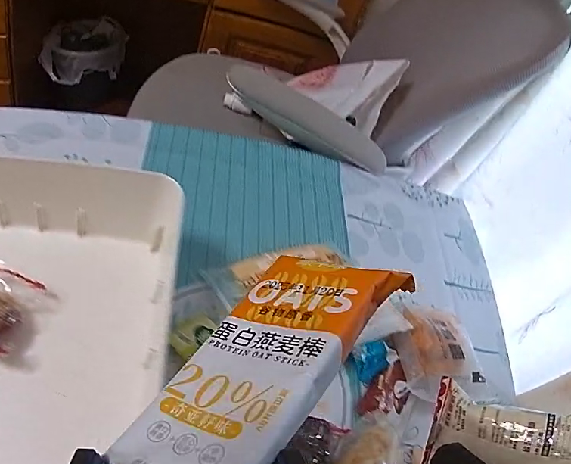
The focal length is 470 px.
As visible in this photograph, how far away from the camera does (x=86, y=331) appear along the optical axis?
34.4 cm

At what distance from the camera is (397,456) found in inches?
13.72

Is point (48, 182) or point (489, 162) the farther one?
point (489, 162)

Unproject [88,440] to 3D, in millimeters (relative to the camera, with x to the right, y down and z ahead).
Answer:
(-142, 151, 294)

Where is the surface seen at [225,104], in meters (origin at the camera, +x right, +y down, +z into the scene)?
(-0.106, -0.251, 0.886)

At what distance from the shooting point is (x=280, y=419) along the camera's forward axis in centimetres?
10.5

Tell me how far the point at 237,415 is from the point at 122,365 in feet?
0.867

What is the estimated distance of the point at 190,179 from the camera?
48.7 cm

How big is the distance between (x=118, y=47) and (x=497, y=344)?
1349 mm

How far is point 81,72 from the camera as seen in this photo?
4.323 ft

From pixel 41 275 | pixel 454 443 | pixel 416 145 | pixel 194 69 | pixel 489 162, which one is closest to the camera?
pixel 454 443

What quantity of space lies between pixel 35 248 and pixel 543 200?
1.861 ft

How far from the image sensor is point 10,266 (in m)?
0.354

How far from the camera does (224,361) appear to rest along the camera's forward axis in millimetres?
129

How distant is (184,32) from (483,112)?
1129mm

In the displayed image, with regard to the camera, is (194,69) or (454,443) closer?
(454,443)

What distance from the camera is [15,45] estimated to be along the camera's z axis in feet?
3.438

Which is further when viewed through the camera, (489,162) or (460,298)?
(489,162)

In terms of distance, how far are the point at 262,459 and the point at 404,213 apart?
0.517 m

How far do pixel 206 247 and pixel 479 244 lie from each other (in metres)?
0.389

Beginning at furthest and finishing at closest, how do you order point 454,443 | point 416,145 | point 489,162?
1. point 416,145
2. point 489,162
3. point 454,443

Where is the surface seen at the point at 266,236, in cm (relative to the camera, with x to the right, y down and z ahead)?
(-1.9, 0.5, 47.4)

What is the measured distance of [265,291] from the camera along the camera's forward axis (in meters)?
0.155
